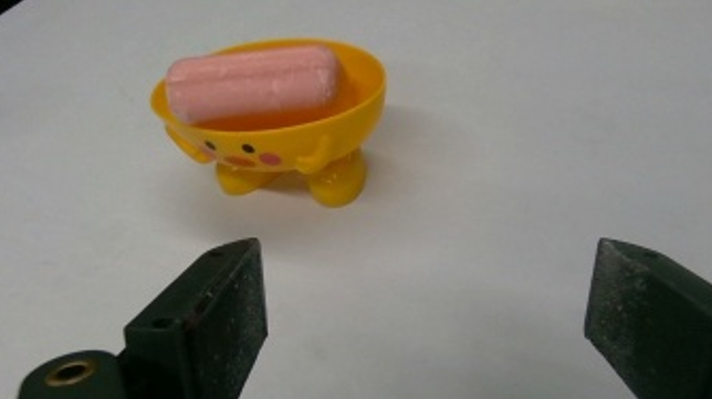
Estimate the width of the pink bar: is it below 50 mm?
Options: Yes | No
Yes
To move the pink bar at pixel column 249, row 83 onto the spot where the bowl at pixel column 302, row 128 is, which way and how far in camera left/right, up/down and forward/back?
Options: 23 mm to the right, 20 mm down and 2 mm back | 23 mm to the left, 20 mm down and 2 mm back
23 mm to the right, 20 mm down and 2 mm back
